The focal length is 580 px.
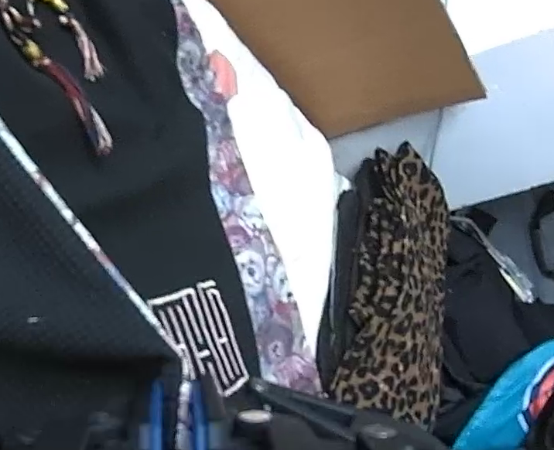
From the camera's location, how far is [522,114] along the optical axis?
0.605m

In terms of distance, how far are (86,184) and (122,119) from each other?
0.212 ft

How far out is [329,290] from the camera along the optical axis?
0.544 m

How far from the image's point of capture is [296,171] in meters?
0.549

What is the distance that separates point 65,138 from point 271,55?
1.095 feet

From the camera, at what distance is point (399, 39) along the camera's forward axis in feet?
1.741

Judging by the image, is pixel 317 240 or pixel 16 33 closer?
pixel 16 33

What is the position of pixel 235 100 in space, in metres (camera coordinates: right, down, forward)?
(-0.035, -0.110, 0.500)

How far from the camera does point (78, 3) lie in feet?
1.130

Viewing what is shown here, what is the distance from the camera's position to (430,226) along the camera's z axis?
64.2 cm

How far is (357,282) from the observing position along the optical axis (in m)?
0.554

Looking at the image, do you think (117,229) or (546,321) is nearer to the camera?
(117,229)

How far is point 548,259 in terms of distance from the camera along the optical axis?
3.007ft

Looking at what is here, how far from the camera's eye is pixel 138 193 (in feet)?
1.145

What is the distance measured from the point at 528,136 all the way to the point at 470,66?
0.502ft

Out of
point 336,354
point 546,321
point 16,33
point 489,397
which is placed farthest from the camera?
point 546,321

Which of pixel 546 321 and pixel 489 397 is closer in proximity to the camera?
pixel 489 397

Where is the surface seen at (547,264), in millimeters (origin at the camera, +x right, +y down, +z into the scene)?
(473, 64, 919)

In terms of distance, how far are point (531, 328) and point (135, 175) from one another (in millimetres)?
685

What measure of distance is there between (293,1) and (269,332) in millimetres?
316

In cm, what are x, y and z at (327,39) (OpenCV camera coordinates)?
(5.5, -18.4, 55.6)

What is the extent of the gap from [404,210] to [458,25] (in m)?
0.220

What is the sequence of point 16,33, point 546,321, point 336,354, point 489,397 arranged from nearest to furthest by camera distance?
point 16,33
point 336,354
point 489,397
point 546,321
